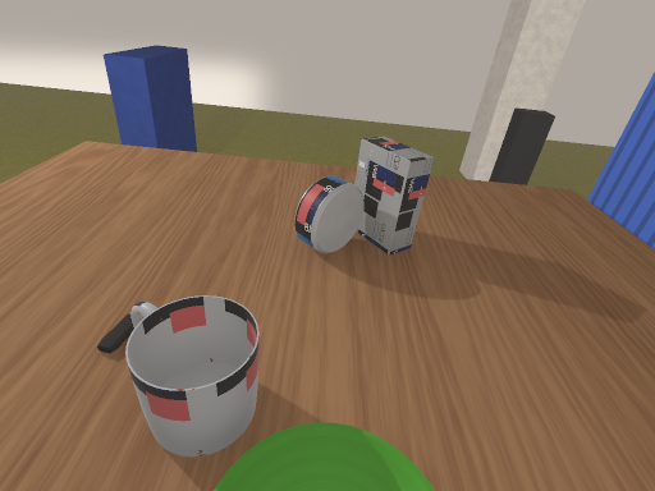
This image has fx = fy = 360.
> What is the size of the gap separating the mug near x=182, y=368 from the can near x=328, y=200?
15.2 cm
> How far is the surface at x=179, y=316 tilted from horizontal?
90°
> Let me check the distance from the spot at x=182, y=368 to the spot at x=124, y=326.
6.7 cm
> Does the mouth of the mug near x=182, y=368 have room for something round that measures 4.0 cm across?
yes
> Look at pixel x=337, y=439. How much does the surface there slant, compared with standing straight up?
38°
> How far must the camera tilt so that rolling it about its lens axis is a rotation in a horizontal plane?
58°
